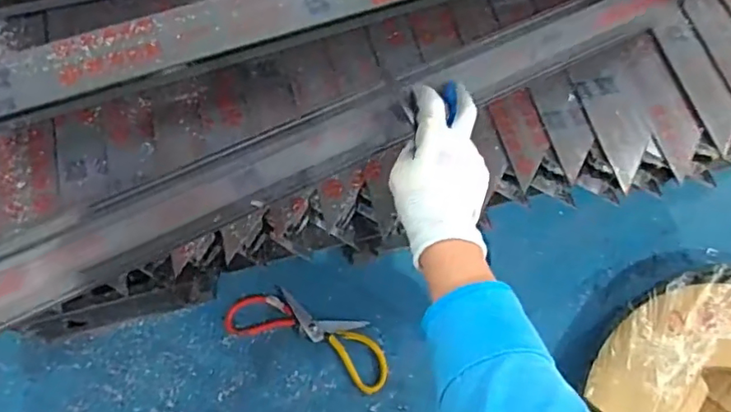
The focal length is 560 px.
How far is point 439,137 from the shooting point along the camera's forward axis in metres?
0.476

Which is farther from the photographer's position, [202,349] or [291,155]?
[202,349]

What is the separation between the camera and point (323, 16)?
0.636 metres

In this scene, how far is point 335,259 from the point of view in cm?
86.5

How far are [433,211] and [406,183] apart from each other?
0.036 meters

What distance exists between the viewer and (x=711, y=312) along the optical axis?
2.557 feet

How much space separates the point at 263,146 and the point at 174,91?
0.718ft

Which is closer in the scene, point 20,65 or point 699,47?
point 20,65

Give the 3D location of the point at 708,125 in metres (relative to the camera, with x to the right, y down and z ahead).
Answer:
(0.409, -0.096, 0.668)

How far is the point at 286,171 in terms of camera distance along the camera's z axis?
50.5cm

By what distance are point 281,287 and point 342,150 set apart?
0.365 m

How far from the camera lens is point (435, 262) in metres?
0.442

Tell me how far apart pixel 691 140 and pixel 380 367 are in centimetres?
50.3

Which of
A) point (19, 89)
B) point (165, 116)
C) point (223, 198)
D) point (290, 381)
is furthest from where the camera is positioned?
point (290, 381)

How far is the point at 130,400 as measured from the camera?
0.802 meters

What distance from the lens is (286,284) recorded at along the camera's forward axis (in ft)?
2.802

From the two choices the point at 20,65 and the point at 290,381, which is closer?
the point at 20,65

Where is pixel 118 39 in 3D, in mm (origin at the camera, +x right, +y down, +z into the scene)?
(-271, -183, 615)

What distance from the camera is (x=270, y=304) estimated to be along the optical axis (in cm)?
84.7

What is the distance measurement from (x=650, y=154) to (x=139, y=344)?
0.742 m

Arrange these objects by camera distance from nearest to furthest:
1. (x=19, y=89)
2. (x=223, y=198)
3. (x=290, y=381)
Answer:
(x=223, y=198)
(x=19, y=89)
(x=290, y=381)

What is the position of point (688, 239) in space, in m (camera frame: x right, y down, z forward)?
(0.530, 0.055, 0.917)

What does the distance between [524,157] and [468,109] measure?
0.185 m
